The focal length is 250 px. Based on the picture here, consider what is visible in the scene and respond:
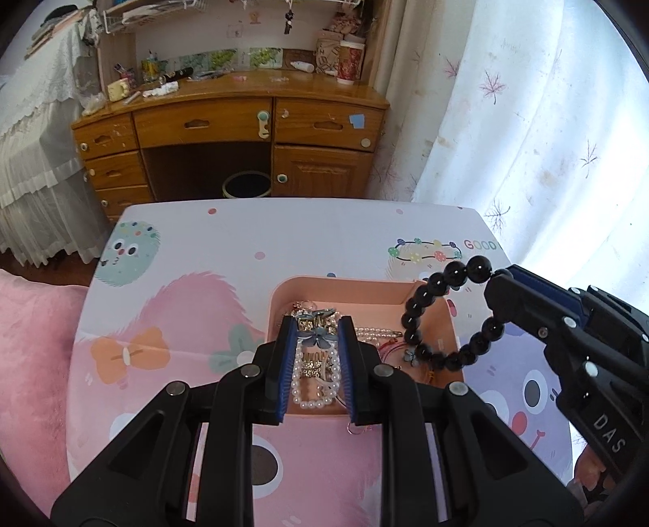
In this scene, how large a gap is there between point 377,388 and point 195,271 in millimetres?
266

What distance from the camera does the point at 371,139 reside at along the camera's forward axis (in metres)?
0.74

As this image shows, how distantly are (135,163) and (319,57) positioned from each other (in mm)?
868

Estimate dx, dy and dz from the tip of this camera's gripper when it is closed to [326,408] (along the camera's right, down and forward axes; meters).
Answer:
(0.007, 0.106, 0.067)

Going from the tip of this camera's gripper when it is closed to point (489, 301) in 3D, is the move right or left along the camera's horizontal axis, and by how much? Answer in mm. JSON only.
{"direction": "right", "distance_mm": 85}

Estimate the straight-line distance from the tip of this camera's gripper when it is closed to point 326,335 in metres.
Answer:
0.10

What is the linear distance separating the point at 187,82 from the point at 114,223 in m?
0.74

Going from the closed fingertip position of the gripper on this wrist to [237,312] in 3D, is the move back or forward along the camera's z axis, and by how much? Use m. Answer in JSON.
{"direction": "forward", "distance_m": 0.122}

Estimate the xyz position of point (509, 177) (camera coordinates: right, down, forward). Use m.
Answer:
(0.349, -0.142, 0.343)

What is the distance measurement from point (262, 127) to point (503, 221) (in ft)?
2.27

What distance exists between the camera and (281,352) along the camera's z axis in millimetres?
90

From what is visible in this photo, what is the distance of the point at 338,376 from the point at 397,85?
793mm

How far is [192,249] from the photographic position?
0.977ft

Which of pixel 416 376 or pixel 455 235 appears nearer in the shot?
pixel 416 376

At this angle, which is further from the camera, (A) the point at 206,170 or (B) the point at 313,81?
(A) the point at 206,170

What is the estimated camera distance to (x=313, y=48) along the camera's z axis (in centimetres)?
86.7

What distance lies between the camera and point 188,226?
322 millimetres

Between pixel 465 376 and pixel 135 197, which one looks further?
pixel 135 197

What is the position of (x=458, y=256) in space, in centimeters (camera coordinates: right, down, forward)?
(21.8, 0.2, 34.8)

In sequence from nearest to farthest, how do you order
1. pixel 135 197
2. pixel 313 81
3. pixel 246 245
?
pixel 246 245, pixel 313 81, pixel 135 197

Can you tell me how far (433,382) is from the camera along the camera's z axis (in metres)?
0.22

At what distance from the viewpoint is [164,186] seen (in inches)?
34.88

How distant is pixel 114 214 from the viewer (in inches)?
34.09

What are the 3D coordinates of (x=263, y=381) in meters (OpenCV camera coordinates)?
(-0.019, 0.043, 0.075)

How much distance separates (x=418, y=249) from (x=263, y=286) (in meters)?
0.23

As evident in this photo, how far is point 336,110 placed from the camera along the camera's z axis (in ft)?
2.16

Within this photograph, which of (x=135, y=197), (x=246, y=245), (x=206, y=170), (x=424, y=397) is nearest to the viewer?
(x=424, y=397)
